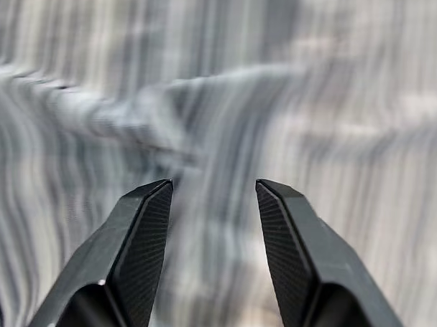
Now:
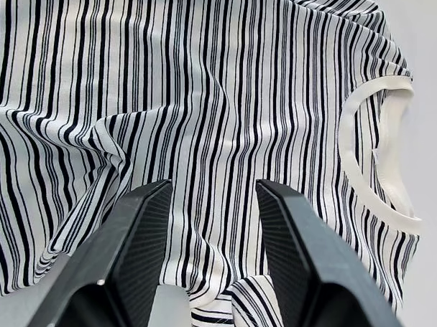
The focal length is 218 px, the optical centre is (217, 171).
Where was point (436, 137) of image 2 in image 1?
out of view
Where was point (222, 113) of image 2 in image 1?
moved
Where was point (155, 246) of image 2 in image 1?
on the gripper
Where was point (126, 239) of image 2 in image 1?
on the gripper
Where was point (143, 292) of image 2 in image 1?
on the gripper
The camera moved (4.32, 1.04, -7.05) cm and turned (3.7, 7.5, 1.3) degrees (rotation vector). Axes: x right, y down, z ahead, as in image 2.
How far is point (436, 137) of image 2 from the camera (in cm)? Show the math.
Match in image 1: out of view, so can't triangulate
Depth ≈ 24.5 cm
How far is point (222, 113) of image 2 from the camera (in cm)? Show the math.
Match in image 1: it moved, so can't triangulate
Depth ≈ 19.2 cm
